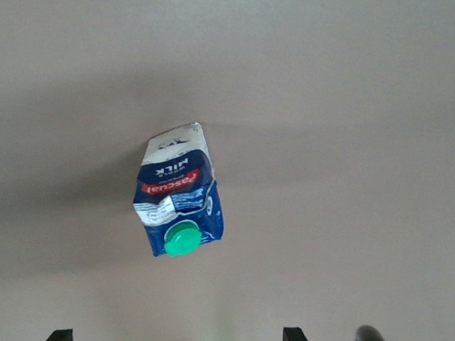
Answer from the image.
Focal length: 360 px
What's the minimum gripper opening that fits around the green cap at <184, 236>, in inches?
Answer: approx. 1.3 in
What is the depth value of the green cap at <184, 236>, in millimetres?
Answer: approx. 315 mm
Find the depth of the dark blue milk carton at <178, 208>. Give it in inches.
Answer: approx. 12.1 in
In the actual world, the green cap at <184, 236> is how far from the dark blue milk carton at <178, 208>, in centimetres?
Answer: approx. 2.6 cm
